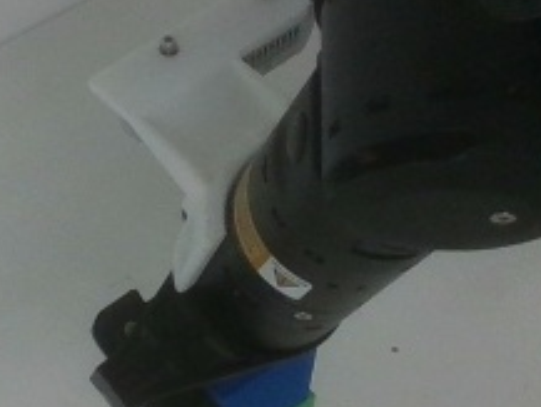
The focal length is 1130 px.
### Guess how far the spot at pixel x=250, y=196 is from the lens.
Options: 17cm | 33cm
33cm

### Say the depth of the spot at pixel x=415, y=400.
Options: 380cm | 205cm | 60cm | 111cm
60cm

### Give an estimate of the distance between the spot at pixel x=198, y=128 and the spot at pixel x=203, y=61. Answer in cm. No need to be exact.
3cm.

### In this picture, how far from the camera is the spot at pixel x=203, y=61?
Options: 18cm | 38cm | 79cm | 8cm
38cm

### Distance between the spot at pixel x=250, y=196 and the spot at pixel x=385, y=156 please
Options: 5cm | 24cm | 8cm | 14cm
8cm

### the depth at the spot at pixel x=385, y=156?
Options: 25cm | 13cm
25cm

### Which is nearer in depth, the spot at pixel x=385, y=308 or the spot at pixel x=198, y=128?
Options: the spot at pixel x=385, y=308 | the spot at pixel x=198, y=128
the spot at pixel x=198, y=128

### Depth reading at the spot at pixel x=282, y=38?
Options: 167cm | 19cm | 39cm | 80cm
39cm

